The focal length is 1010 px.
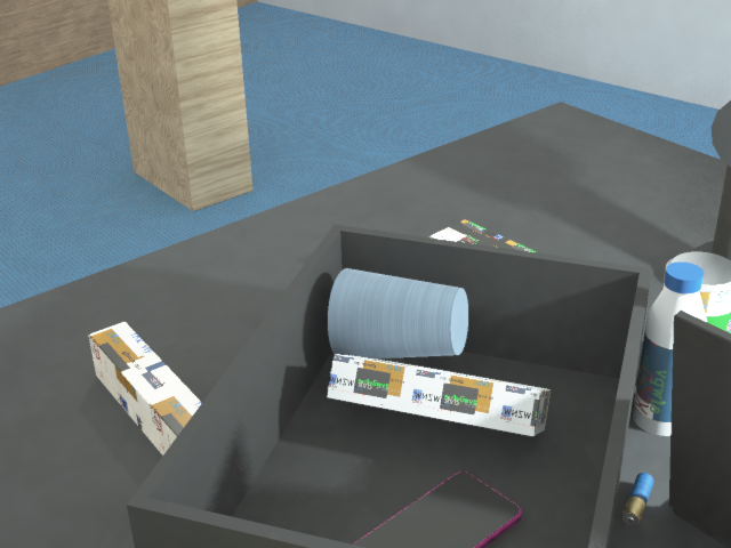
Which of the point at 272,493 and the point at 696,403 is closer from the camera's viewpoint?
the point at 696,403

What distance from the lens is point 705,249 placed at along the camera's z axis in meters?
1.096

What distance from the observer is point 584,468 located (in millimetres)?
850

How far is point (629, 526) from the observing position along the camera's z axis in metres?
0.796

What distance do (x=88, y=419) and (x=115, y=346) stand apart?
0.231 feet

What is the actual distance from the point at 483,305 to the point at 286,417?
0.710ft

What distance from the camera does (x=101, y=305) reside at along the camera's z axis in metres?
1.089

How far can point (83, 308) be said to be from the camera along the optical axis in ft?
3.556

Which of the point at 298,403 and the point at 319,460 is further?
the point at 298,403

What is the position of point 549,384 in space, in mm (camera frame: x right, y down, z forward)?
(173, 103, 950)

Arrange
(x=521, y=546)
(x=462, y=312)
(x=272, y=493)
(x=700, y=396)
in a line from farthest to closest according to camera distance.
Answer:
1. (x=462, y=312)
2. (x=272, y=493)
3. (x=521, y=546)
4. (x=700, y=396)

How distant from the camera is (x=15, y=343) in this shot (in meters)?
1.031

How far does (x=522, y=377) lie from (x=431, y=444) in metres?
0.132

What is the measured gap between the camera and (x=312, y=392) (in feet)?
3.106

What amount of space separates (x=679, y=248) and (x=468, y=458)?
1.480 ft

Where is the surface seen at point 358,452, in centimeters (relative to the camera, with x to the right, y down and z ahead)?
(-0.6, 15.4, 87.3)

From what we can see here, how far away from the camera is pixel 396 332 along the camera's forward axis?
883 mm
